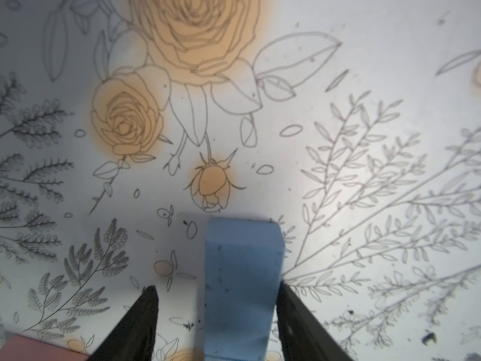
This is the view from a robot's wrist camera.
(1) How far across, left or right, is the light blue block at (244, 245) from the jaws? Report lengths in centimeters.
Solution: Right by 1.0cm.
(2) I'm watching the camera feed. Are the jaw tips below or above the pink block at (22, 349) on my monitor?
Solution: Above.
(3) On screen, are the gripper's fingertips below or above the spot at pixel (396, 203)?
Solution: Below.
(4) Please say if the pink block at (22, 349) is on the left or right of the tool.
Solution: Left.
